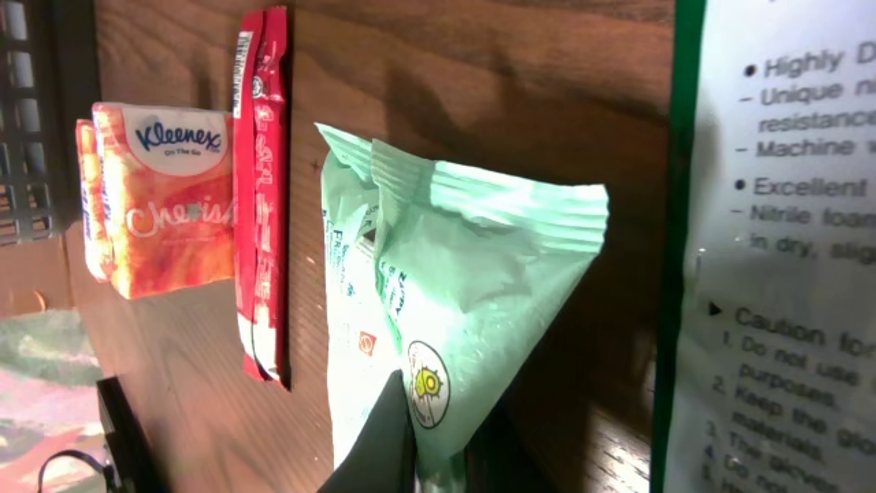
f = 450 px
What depth direction, closer to the camera or farther from it, takes the pale green packet at (487, 247) to the tissue packet at (162, 144)?
farther

Along the horizontal axis of the image, is the pale green packet at (487, 247) left or right of the tissue packet at (162, 144)?
right

With respect to the image's vertical axis, is the pale green packet at (487, 247) displaced down or up from the barcode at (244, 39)?
down

Reply with right or left: which side of the pale green packet at (487, 247) is the barcode on in the image?
left

